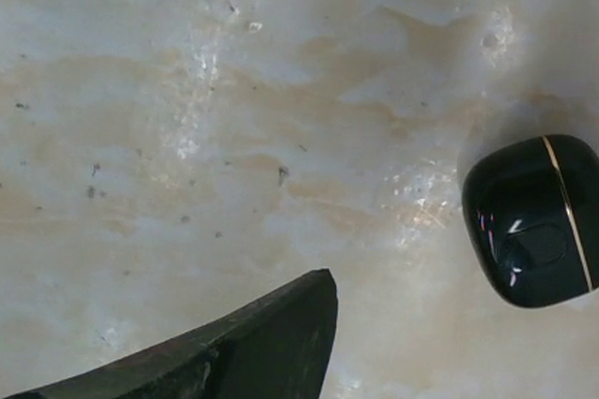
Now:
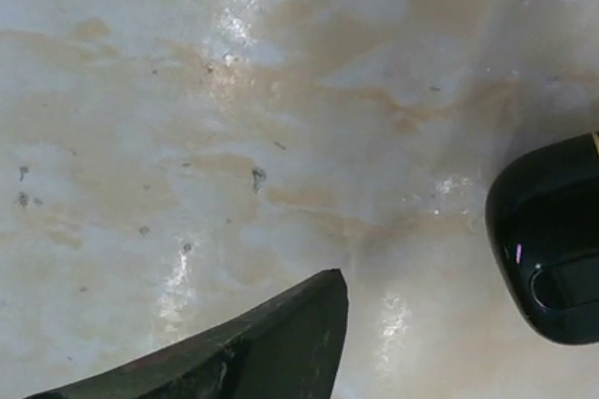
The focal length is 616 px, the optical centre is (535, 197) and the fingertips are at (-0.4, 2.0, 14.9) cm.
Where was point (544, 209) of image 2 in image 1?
[507, 189]
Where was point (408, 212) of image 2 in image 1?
[400, 203]
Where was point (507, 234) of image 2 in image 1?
[480, 211]
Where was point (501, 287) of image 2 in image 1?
[473, 262]
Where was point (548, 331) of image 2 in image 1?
[510, 294]
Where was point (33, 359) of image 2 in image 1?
[71, 339]
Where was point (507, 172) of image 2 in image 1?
[477, 167]
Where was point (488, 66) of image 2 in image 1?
[464, 87]
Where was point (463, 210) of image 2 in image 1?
[443, 202]
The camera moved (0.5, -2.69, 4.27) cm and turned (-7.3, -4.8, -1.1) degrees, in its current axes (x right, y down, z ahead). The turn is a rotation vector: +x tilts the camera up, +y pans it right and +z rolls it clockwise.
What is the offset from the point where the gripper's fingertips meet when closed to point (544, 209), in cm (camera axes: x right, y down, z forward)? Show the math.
Same point in image 1: (507, 189)
Lens distortion: small
Without the rotation = (507, 189) rotated by (7.3, 4.8, 1.1) degrees = (560, 110)
Disparity in y = 110 - 209 = -99 px
Pixels from centre = 110 - 197 = -87 px
Depth = (focal length × move down - pixels from centre × move ahead) / disparity = (616 × (-2.69) - (-87) × 4.27) / (-99) = (-1657.04 - (-371.49)) / (-99) = -1285.55 / (-99) = 13.0 cm
Right of the camera = (x - centre x) × depth / focal length = (544 - 535) × 13.0 / 616 = 0.2 cm
Down from the camera = (y - centre y) × depth / focal length = (209 - 197) × 13.0 / 616 = 0.3 cm
Offset = (right, down, depth) - fingertips = (0.2, 0.3, 13.0) - (-0.4, 2.0, 14.9) = (0.6, -1.7, -1.9) cm
Is that point where the fingertips would close? no
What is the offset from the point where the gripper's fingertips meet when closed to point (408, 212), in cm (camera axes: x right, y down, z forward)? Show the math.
Same point in image 1: (400, 203)
Lens distortion: small
Without the rotation = (400, 203) rotated by (7.3, 4.8, 1.1) degrees = (453, 123)
Disparity in y = 123 - 212 = -89 px
Pixels from centre = 123 - 197 = -74 px
Depth = (focal length × move down - pixels from centre × move ahead) / disparity = (616 × (-2.69) - (-74) × 4.27) / (-89) = (-1657.04 - (-315.98)) / (-89) = -1341.06 / (-89) = 15.1 cm
Right of the camera = (x - centre x) × depth / focal length = (408 - 535) × 15.1 / 616 = -3.1 cm
Down from the camera = (y - centre y) × depth / focal length = (212 - 197) × 15.1 / 616 = 0.4 cm
Offset = (right, down, depth) - fingertips = (-3.1, 0.4, 15.1) - (-0.4, 2.0, 14.9) = (-2.7, -1.6, 0.2) cm
Is that point where the fingertips would close? maybe
